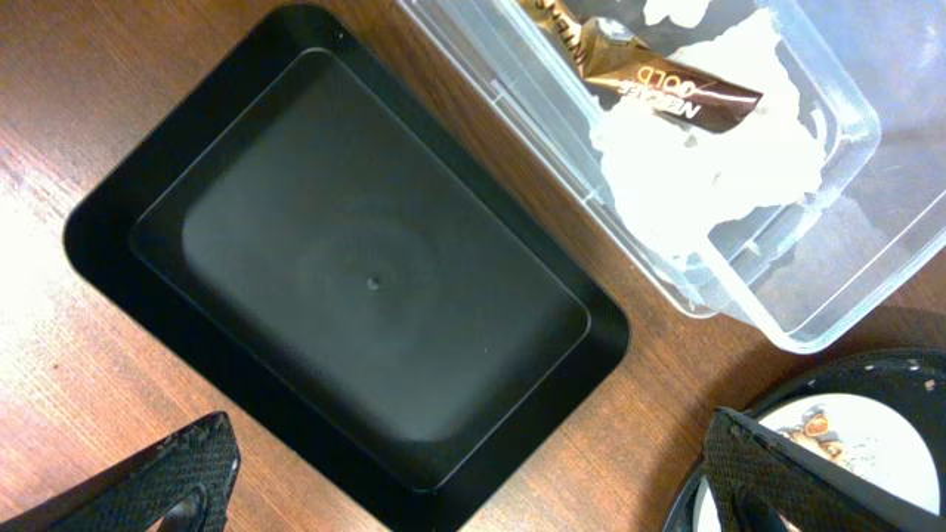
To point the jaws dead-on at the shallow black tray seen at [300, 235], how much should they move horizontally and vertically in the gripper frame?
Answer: left: 10.5 cm, down: 3.9 cm
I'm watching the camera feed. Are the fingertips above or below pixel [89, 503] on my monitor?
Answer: above
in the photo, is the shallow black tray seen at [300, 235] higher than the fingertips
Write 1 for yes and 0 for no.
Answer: 1
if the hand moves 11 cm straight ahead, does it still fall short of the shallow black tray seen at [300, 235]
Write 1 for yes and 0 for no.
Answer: 1
